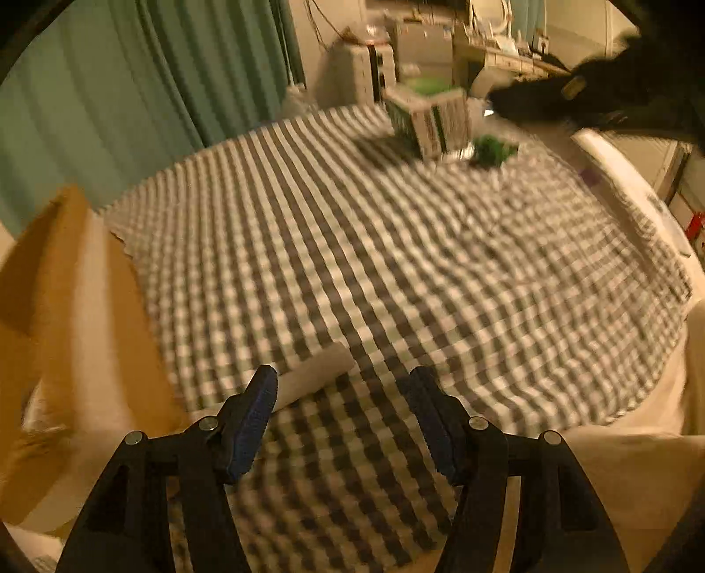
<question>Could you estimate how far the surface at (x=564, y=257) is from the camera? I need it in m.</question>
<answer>~0.19 m</answer>
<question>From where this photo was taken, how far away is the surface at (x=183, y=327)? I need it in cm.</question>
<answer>~20 cm</answer>
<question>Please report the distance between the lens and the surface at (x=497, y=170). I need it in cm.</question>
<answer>~26 cm</answer>
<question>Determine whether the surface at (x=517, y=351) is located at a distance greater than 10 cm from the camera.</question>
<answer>Yes</answer>
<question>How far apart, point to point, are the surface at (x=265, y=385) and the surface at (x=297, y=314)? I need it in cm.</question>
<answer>~10 cm</answer>
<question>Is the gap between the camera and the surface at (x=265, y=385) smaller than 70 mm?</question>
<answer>No</answer>
